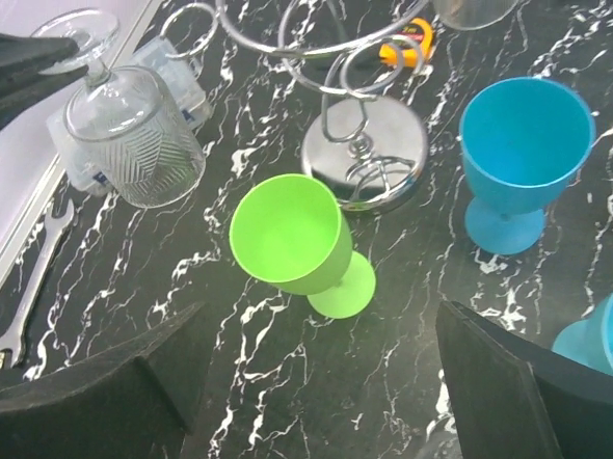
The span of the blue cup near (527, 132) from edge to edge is 0.08 m.
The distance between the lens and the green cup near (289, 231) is 0.39 m.
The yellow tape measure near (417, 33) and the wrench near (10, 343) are 0.62 m apart.
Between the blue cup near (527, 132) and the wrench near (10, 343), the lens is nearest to the blue cup.
